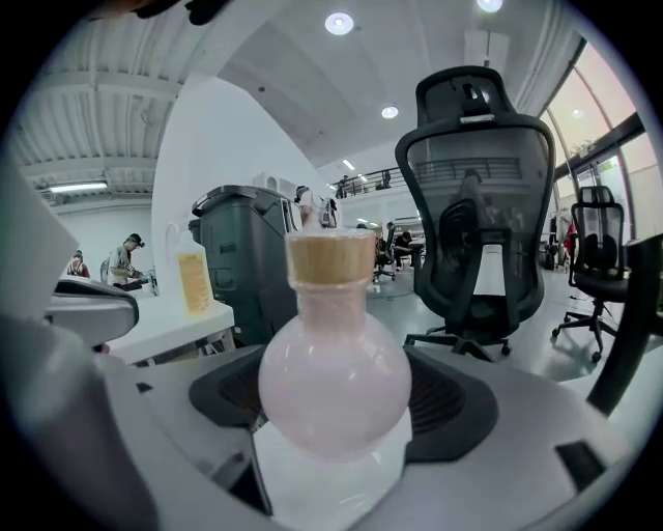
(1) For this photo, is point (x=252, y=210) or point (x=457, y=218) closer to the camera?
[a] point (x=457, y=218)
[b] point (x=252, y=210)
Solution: a
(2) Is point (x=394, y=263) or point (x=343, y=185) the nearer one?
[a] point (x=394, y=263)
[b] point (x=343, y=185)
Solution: a
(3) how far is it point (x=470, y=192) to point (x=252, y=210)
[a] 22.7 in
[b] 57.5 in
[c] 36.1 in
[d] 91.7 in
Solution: c
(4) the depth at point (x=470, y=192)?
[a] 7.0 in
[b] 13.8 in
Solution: b
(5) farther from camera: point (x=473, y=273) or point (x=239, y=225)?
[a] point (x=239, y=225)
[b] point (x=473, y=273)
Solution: a
